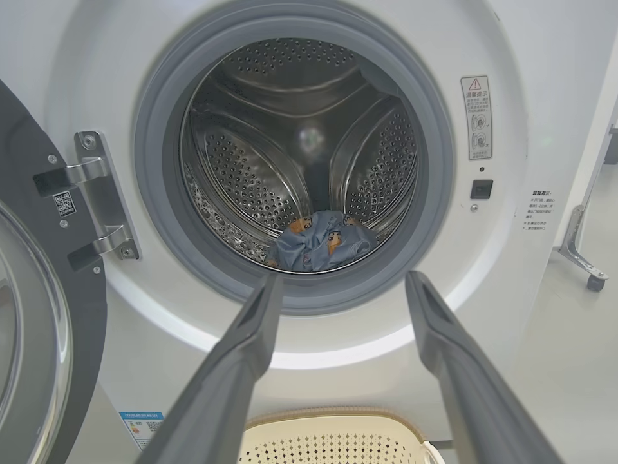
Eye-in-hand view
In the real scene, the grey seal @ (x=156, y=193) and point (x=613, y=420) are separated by 96 centimetres, point to point.
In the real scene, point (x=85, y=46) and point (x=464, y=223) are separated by 37 centimetres, point to point.
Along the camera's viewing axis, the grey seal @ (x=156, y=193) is 32 centimetres out.
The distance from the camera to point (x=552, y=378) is 67 centimetres.
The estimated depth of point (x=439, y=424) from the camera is 44 centimetres.
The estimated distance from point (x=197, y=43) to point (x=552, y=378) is 93 centimetres.
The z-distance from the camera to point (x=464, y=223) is 32 centimetres.
